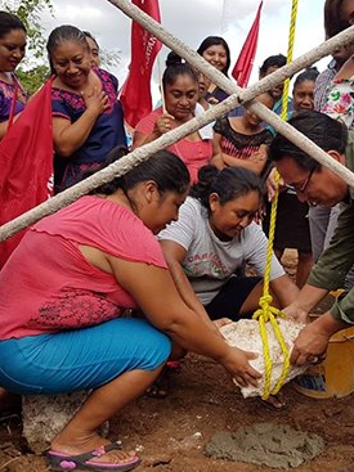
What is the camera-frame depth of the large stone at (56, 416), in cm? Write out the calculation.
Edges: (88, 390), (36, 454)
Actual size parallel to the image plane ≈ 33.7 cm
Size in pixels = √((88 - 36)² + (454 - 390)²) = 82 px
Focal length ≈ 580 px
Depth = focal length × actual size / size in pixels = 580 × 33.7 / 82 = 238.4 cm
